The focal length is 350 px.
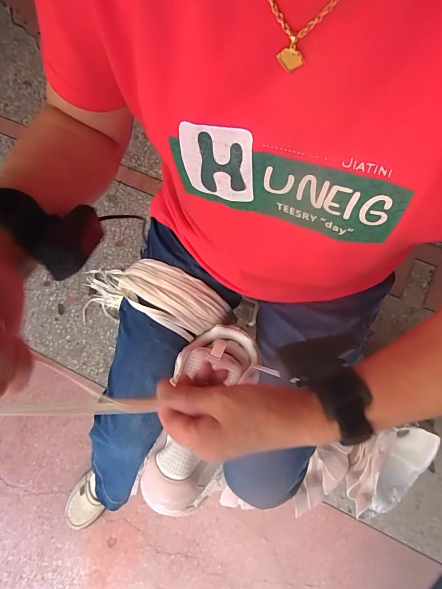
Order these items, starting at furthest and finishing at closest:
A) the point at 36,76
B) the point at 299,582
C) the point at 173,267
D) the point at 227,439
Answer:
the point at 36,76, the point at 299,582, the point at 173,267, the point at 227,439

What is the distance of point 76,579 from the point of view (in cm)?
81.8

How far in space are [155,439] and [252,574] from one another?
0.54 meters

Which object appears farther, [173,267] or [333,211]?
[173,267]

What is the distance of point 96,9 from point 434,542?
1078mm

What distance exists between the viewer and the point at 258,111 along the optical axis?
217mm

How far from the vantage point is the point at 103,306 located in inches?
37.82

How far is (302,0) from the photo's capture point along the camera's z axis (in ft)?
0.54

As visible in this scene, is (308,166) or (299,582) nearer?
(308,166)

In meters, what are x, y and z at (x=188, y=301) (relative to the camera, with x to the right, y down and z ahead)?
(-0.044, 0.010, 0.480)

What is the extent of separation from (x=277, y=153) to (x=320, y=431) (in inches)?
7.72

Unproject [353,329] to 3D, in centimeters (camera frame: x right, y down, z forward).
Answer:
(16.9, 4.5, 44.8)

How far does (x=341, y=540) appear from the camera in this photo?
2.591 feet

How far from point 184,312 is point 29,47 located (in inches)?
60.22

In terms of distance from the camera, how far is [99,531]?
83.3cm

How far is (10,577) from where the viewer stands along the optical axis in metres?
0.84

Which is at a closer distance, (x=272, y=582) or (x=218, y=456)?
(x=218, y=456)

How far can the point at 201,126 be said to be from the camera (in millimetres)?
240

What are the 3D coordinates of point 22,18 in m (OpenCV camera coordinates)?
(-0.848, -1.183, 1.501)

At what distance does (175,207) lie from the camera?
0.43 m

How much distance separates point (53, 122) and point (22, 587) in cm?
103.6

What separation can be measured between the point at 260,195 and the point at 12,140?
1288 mm

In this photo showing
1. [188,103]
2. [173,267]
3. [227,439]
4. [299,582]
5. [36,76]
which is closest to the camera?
[188,103]
